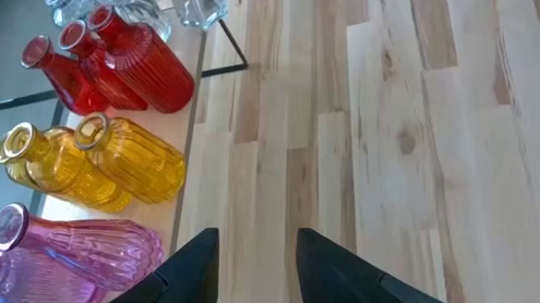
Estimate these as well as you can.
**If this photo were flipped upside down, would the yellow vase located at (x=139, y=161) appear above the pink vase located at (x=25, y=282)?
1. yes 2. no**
2.

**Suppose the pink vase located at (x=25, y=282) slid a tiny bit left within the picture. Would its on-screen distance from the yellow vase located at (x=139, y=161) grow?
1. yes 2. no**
1.

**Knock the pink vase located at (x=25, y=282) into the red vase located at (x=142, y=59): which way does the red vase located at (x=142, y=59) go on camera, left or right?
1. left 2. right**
2.

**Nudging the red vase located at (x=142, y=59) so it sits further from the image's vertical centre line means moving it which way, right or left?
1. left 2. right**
1.

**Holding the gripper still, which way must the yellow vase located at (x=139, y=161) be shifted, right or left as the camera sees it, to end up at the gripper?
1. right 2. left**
1.

